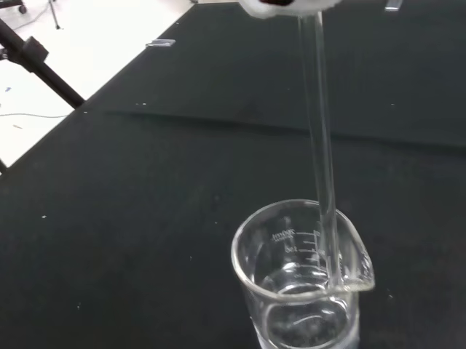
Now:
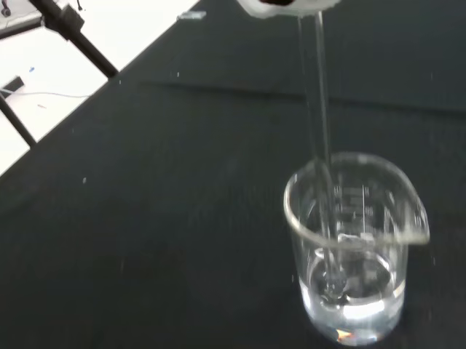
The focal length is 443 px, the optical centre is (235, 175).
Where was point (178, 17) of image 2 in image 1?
[147, 45]
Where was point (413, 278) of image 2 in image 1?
[367, 316]
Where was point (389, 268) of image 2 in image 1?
[343, 309]
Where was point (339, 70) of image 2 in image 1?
[302, 98]
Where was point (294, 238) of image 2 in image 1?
[243, 287]
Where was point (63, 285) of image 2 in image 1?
[20, 331]
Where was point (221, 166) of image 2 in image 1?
[184, 200]
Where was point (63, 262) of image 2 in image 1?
[20, 306]
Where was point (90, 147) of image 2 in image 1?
[52, 182]
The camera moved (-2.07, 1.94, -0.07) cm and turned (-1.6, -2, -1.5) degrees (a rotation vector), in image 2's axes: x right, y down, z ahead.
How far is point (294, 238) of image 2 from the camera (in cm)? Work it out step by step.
Same point in image 1: (243, 287)
Lens distortion: small
With the camera's turn undone = (243, 287) rotated by (1.6, 2, 1.5) degrees = (256, 274)
Shift in x = 256 - 294 = -38 px
Pixels from centre = 256 - 235 = 21 px
Depth = (focal length * move right - pixels from centre * move ahead) / shift = (443 * (-2.07) - 21 * (-0.07)) / (-38) = (-917.01 - (-1.47)) / (-38) = -915.54 / (-38) = 24.1 cm
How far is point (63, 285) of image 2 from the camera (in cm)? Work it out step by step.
Same point in image 1: (20, 331)
Lens distortion: small
With the camera's turn undone = (20, 331) rotated by (1.6, 2, 1.5) degrees = (37, 310)
Shift in x = 37 - 63 = -26 px
Pixels from centre = 37 - 235 = -198 px
Depth = (focal length * move right - pixels from centre * move ahead) / shift = (443 * (-2.07) - (-198) * (-0.07)) / (-26) = (-917.01 - 13.86) / (-26) = -930.87 / (-26) = 35.8 cm
